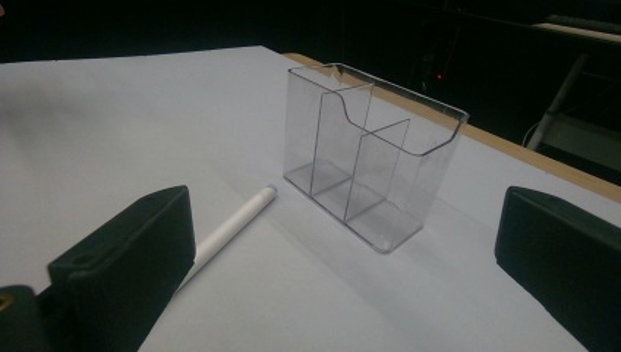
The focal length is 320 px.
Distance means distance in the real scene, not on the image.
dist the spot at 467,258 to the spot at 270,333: 16.0 centimeters
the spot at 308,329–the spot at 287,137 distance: 15.7 centimeters
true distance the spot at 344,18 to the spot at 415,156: 158.4 centimeters
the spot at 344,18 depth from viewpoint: 156.8 centimeters
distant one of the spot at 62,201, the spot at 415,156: the spot at 62,201
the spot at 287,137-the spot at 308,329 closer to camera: the spot at 308,329
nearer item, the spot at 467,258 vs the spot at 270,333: the spot at 270,333
